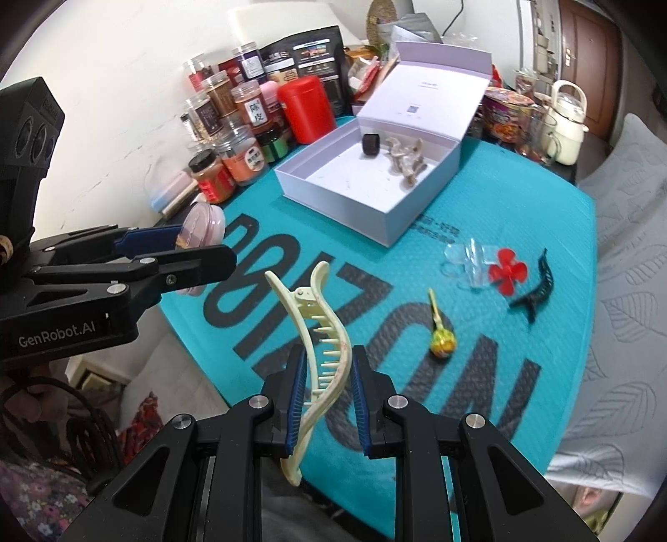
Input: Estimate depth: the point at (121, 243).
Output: Estimated at 119 mm.
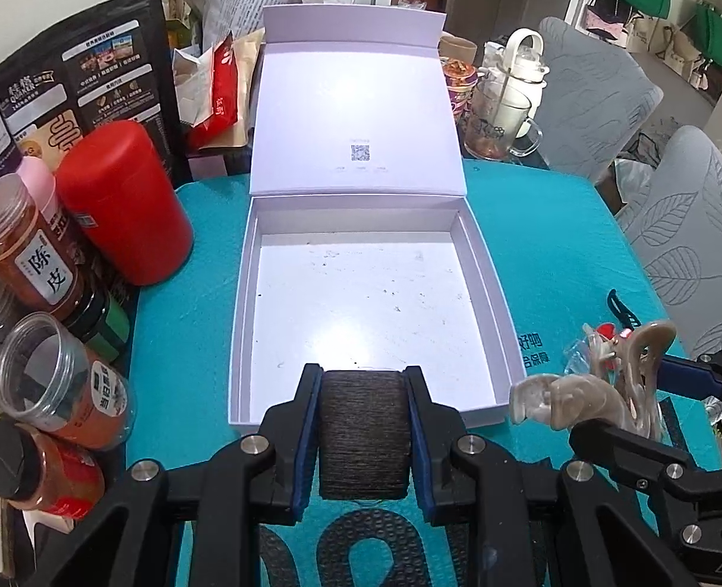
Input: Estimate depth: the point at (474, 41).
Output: Estimated at 2639 mm.
